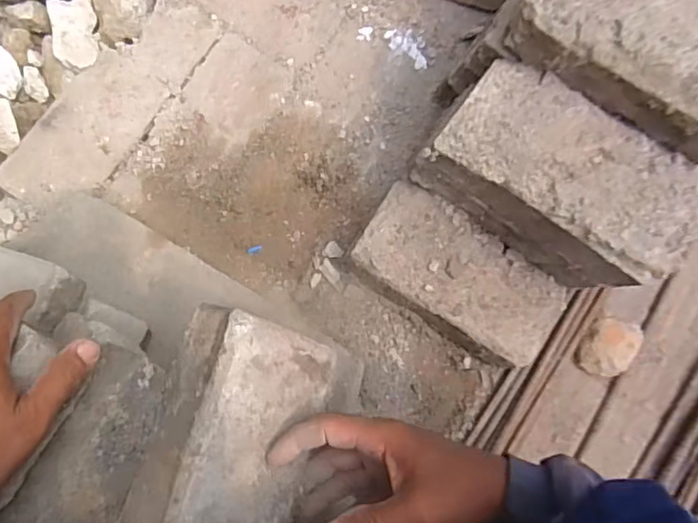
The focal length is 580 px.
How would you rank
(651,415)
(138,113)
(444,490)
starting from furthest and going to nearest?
(651,415)
(138,113)
(444,490)

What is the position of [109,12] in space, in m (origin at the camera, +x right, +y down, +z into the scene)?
(-0.330, -0.343, 0.741)

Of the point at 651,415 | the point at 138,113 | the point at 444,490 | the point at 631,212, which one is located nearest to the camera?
the point at 444,490

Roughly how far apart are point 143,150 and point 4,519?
16.28 inches

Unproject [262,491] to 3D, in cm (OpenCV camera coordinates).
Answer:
(-6.3, 16.2, 40.3)

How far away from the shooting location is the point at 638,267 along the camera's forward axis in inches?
20.81

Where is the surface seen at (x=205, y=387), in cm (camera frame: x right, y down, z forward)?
(-9.9, 8.5, 37.7)

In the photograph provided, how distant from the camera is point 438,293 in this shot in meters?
0.601

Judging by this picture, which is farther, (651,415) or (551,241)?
(651,415)

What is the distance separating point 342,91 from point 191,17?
0.665 feet

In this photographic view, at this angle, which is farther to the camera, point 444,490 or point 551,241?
point 551,241

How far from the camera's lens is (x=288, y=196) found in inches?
25.98

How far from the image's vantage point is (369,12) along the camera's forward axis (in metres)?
0.723

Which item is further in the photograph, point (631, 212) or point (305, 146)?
point (305, 146)

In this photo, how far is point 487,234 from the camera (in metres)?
0.632

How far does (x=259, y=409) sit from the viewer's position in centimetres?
39.8

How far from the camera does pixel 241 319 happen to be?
0.392 meters

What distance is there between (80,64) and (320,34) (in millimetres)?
322

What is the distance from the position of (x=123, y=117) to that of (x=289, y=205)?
0.718 ft

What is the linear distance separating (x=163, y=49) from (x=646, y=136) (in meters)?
0.499

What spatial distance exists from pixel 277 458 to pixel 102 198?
1.219ft

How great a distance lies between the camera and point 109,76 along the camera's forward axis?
2.084 ft

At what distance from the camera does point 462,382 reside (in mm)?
664
